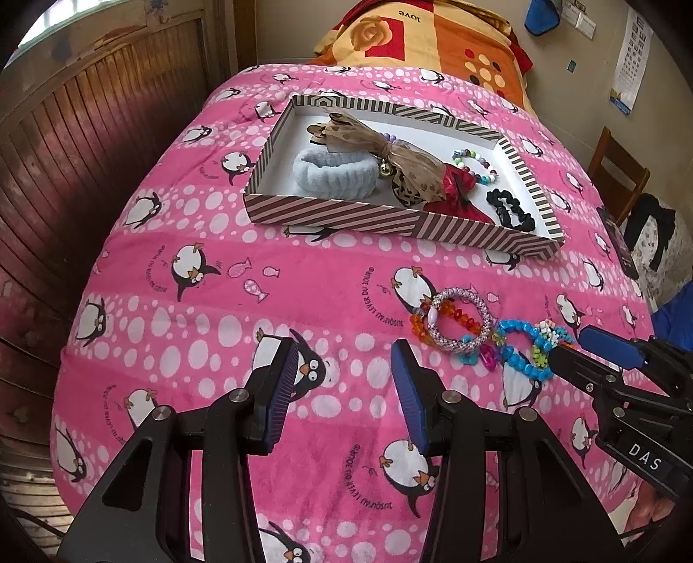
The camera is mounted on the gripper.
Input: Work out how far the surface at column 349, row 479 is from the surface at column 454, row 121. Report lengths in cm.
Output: The vector from the surface at column 349, row 479 to the surface at column 454, row 121 has a length of 44.7 cm.
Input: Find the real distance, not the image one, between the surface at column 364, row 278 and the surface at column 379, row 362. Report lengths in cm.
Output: Going straight from the surface at column 364, row 278 to the surface at column 379, row 362 covers 6.8 cm.
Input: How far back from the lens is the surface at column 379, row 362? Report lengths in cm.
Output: The estimated depth of the surface at column 379, row 362 from the camera is 18.2 cm.
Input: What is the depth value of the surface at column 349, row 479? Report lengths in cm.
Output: By my estimate, the surface at column 349, row 479 is 14.0 cm from the camera.
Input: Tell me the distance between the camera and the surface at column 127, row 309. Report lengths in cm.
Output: Measured from the camera, the surface at column 127, row 309 is 17.5 cm away.
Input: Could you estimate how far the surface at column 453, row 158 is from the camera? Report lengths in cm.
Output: From the lens, the surface at column 453, row 158 is about 31.5 cm away.
